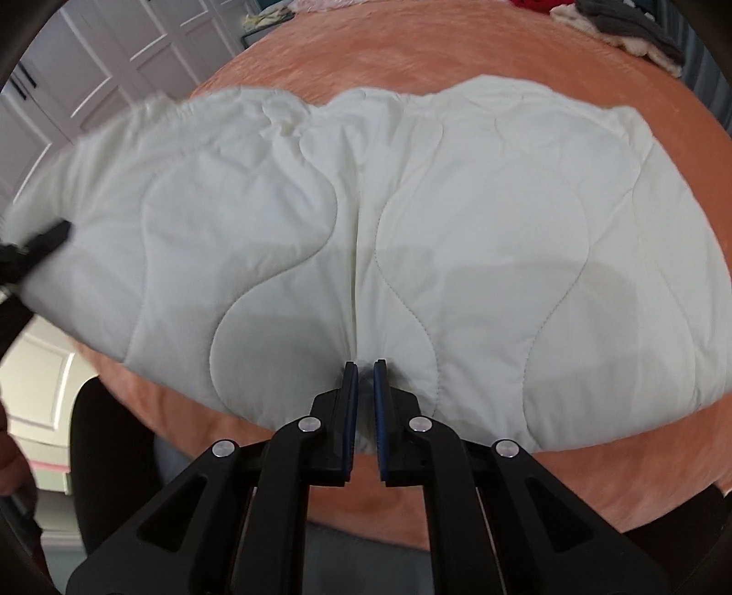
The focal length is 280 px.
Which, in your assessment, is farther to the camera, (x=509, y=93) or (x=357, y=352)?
(x=509, y=93)

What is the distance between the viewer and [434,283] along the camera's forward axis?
121 mm

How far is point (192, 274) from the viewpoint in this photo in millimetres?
125

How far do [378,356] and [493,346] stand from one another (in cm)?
5.0

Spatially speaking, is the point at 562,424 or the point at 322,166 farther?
the point at 322,166

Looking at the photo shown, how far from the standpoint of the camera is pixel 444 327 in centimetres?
11.5

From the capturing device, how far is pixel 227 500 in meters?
0.05

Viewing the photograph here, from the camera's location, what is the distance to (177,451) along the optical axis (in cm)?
16.9

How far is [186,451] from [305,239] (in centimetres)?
18.2

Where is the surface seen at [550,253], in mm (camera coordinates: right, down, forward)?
(82, -21, 106)

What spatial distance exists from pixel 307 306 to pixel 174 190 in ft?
0.41

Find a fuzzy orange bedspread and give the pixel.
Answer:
(503, 69)

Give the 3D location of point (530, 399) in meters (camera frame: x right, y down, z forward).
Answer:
(0.069, 0.042, 0.098)

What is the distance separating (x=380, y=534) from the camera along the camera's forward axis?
0.12m

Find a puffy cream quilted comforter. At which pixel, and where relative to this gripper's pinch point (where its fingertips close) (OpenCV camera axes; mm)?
[458, 220], offset (42, -74, -5)

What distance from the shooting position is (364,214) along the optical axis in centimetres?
14.6

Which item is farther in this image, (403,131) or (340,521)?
(403,131)

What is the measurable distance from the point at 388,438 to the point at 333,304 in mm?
74

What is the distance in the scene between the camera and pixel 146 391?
185 mm
